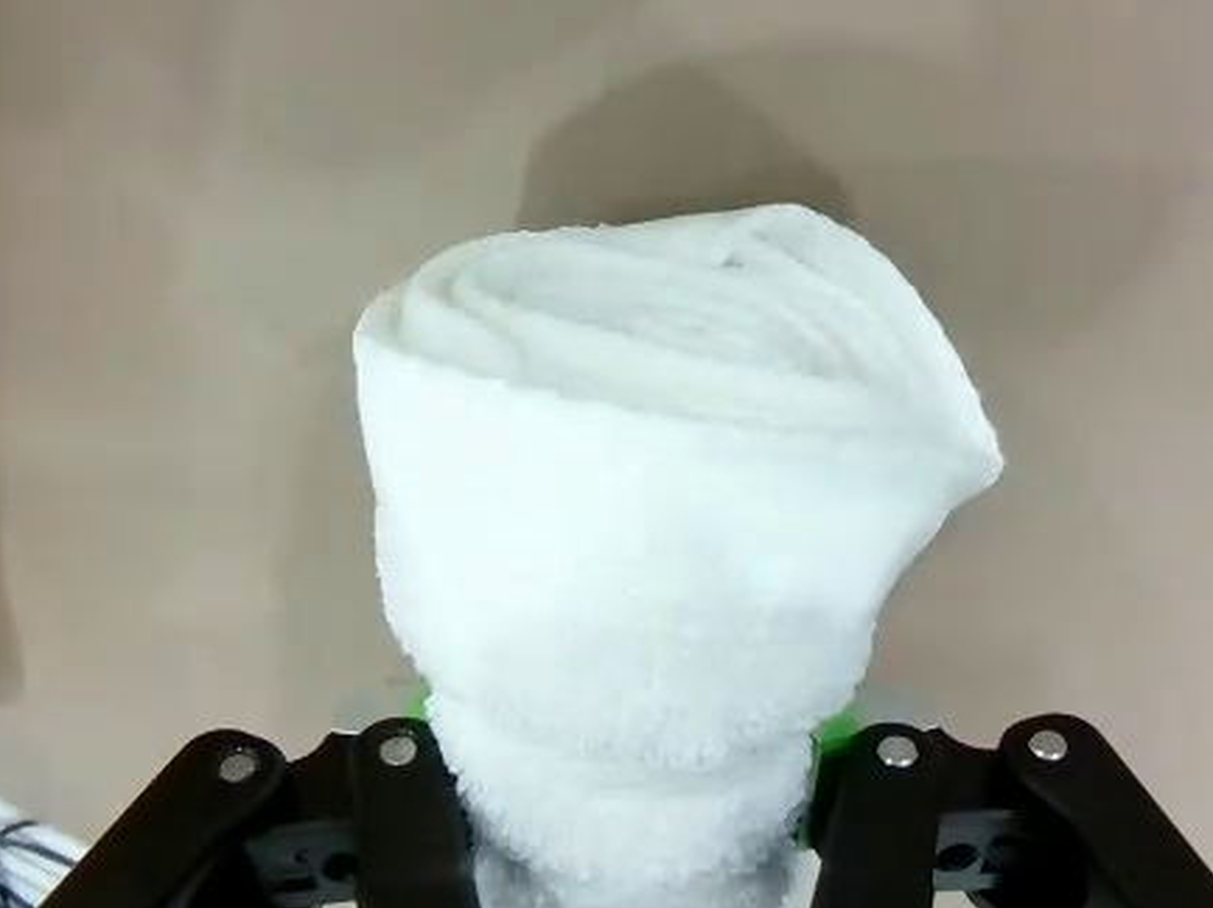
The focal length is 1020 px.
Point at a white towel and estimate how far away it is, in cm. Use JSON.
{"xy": [673, 444], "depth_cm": 9.6}
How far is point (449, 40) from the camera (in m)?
0.158
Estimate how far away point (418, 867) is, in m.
0.085
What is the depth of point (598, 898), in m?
0.105
